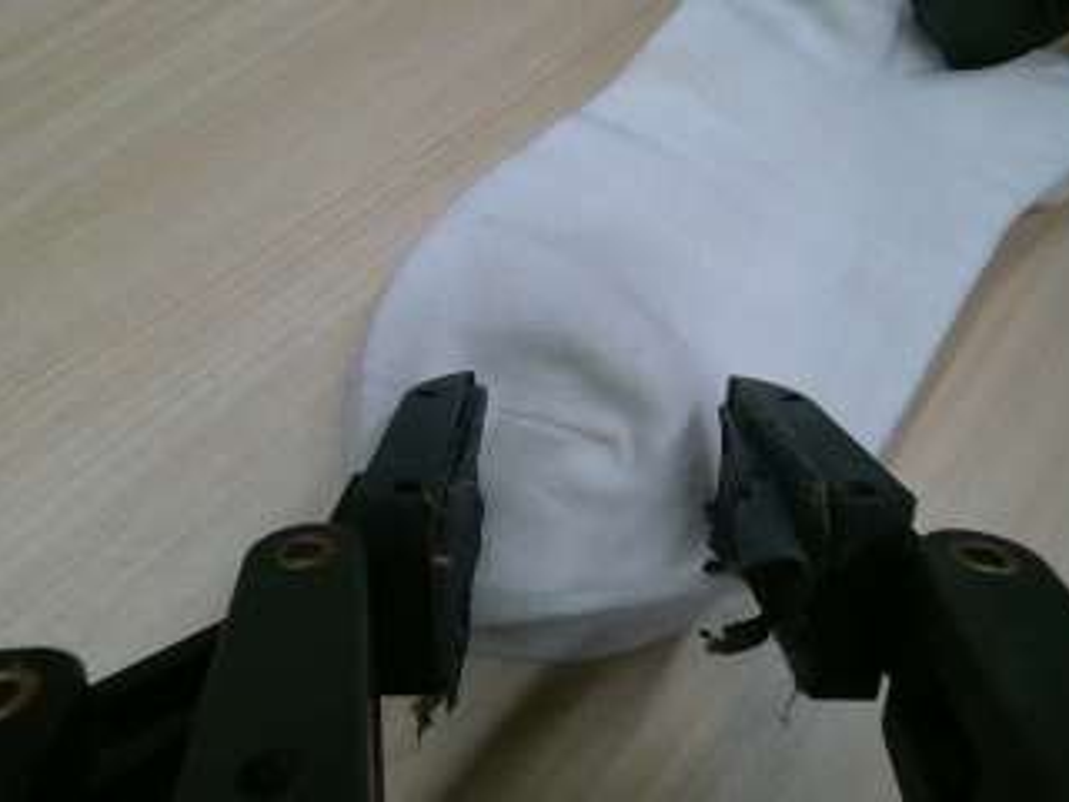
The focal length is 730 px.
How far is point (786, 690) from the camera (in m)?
0.108
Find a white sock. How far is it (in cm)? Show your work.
Location: (703, 265)
Edge pixels: (566, 116), (879, 445)
Size in pixels = sqrt((879 - 566)^2 + (445 - 116)^2) = 454 px
Real size: about 8.0 cm
Depth = focal length * real size / size in pixels = 730 * 8.0 / 454 = 12.9 cm
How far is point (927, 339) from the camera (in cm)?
12.5
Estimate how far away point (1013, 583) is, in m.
0.063
